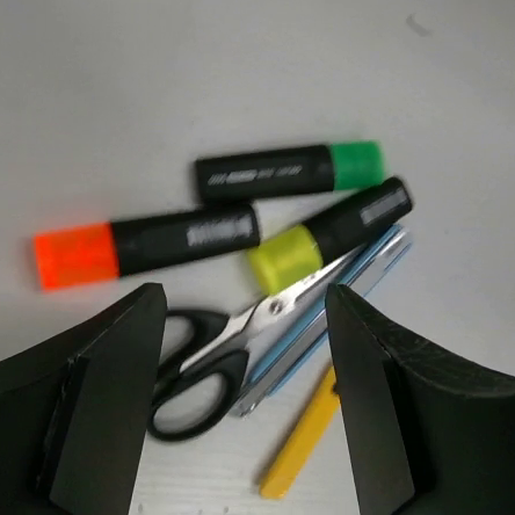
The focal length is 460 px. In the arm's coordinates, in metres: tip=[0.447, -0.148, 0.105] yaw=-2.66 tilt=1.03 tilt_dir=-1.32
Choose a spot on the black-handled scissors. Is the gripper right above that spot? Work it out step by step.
Black-handled scissors: at (249, 327)
Where the gripper would land: (191, 291)
Error right in the image ≈ 0.031 m
Error up in the image ≈ -0.018 m
Image right, in the arm's axes = (cos(yaw), sin(yaw)) = (cos(-2.66), sin(-2.66)) = (-0.886, -0.463)
Image up, in the arm's axes = (-sin(yaw), cos(yaw)) = (0.463, -0.886)
Move = error right × image right + error up × image up = 0.031 × (-0.886, -0.463) + (-0.018) × (0.463, -0.886) = (-0.036, 0.002) m
New position = tip + move = (0.447, -0.148) + (-0.036, 0.002) = (0.411, -0.146) m
Distance to move = √((-0.036)² + 0.002²) = 0.036 m
Lined up (within 0.02 m)? 0.036 ≥ 0.02, so no
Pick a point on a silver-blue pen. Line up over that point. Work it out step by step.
Silver-blue pen: at (376, 263)
Where the gripper would land: (191, 291)
Error right in the image ≈ 0.104 m
Error up in the image ≈ 0.015 m
Image right, in the arm's axes = (cos(yaw), sin(yaw)) = (cos(-2.66), sin(-2.66)) = (-0.886, -0.463)
Image up, in the arm's axes = (-sin(yaw), cos(yaw)) = (0.463, -0.886)
Move = error right × image right + error up × image up = 0.104 × (-0.886, -0.463) + 0.015 × (0.463, -0.886) = (-0.085, -0.061) m
New position = tip + move = (0.447, -0.148) + (-0.085, -0.061) = (0.362, -0.209) m
Distance to move = √((-0.085)² + (-0.061)²) = 0.105 m
Lined up to begin with (within 0.02 m)? 0.105 ≥ 0.02, so no
